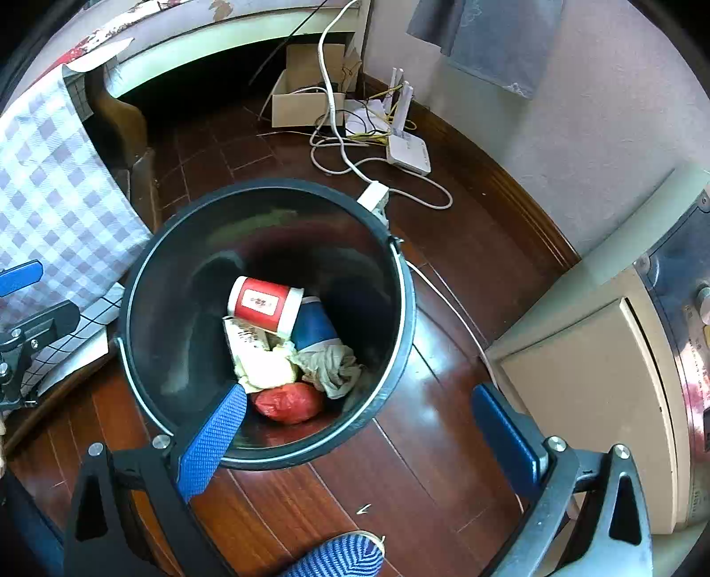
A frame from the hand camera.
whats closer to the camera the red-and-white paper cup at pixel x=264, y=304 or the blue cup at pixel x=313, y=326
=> The red-and-white paper cup
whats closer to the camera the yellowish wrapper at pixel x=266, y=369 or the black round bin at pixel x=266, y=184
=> The black round bin
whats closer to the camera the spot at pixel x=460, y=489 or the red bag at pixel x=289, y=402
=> The red bag at pixel x=289, y=402
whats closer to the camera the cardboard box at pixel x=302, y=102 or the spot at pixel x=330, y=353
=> The spot at pixel x=330, y=353
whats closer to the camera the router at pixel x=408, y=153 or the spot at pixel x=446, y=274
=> The spot at pixel x=446, y=274
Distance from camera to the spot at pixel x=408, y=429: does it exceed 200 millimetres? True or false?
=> True
